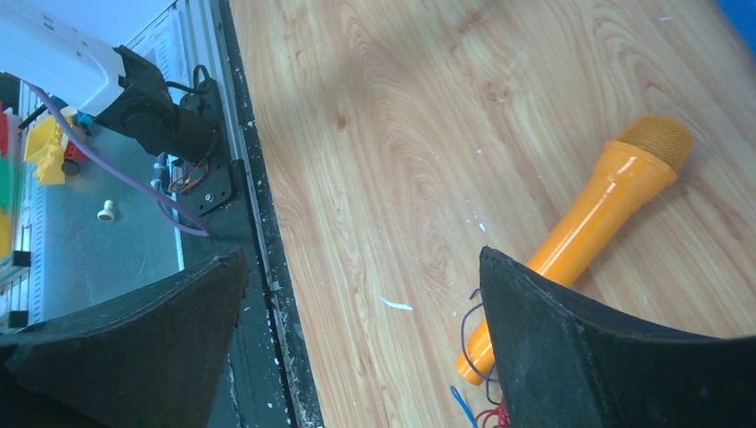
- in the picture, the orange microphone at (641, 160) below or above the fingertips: Above
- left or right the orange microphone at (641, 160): Right
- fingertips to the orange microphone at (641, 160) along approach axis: 0.105 meters
